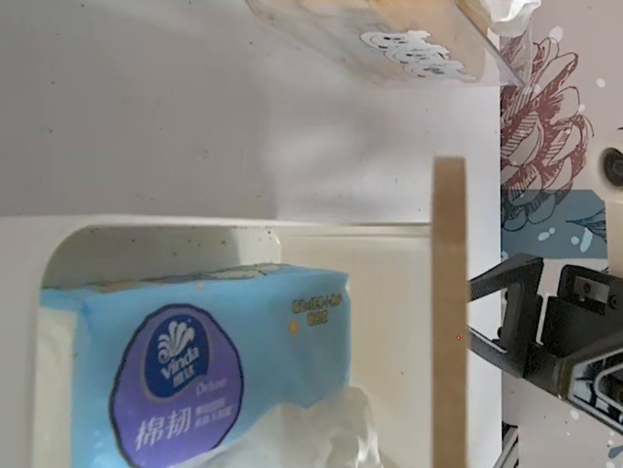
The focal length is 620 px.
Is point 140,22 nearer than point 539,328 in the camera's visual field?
Yes

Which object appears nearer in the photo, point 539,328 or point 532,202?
point 539,328

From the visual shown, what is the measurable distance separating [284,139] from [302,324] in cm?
13.3

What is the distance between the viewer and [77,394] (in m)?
0.171

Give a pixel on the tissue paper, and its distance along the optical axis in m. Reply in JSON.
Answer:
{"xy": [200, 359], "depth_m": 0.201}

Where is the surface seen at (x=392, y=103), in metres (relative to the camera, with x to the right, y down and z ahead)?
(0.063, -0.093, 0.461)

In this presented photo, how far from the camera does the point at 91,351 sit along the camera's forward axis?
0.570 feet

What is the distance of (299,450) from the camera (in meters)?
0.227

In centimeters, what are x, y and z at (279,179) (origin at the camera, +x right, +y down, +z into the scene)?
(-1.4, -2.8, 34.7)

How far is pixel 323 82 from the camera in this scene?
379 millimetres

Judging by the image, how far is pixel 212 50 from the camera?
29.9 centimetres

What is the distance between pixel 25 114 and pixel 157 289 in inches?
3.09

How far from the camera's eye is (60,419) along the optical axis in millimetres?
173

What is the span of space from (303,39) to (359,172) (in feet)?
0.325

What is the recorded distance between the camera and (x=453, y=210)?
0.261 ft

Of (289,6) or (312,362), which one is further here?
(289,6)

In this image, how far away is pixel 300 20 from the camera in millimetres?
337

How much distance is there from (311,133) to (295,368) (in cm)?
16.8
